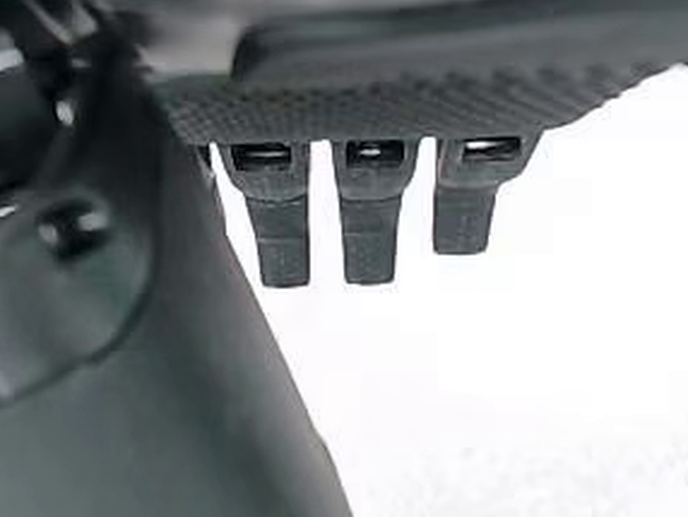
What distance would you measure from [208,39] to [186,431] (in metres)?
0.031

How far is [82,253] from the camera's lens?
4.8 centimetres

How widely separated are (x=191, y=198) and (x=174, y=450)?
20mm

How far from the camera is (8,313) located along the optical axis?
0.046 m

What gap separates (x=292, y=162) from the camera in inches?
5.16

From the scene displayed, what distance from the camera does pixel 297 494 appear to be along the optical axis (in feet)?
0.206

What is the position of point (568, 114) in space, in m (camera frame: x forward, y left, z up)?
(0.086, -0.024, 0.016)

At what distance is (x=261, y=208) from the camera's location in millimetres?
150

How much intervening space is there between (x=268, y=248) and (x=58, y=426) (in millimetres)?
119

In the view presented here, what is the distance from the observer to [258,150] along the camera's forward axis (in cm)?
12.6

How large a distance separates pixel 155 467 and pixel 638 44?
0.166ft

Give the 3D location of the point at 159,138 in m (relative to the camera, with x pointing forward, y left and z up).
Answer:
(0.057, 0.015, 0.009)

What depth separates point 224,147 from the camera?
110 millimetres

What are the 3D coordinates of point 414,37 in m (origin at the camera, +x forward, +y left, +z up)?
(0.059, -0.005, 0.017)

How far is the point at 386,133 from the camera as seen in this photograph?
0.318ft

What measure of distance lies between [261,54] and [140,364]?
2.7 centimetres

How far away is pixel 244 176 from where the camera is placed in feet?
0.432
